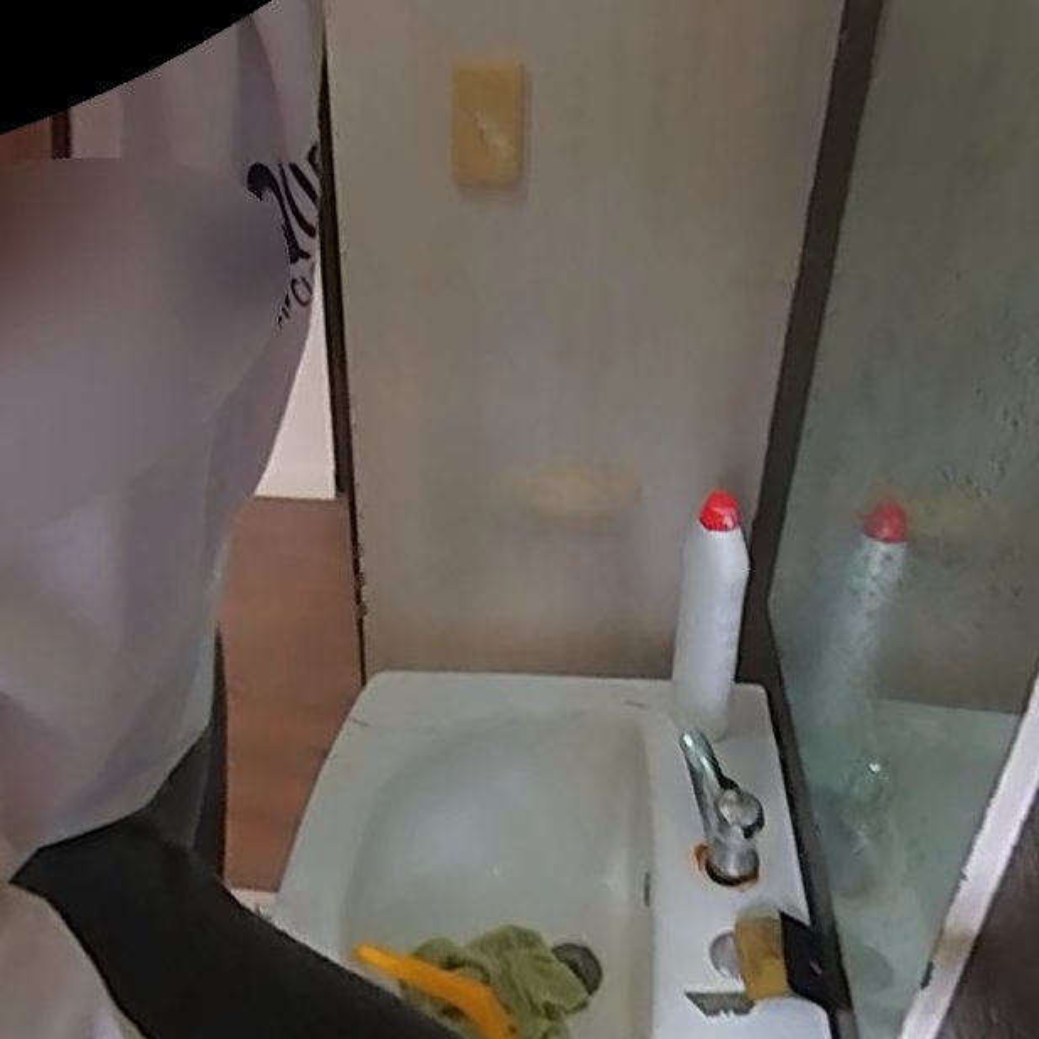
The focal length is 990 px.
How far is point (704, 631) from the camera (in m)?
0.898
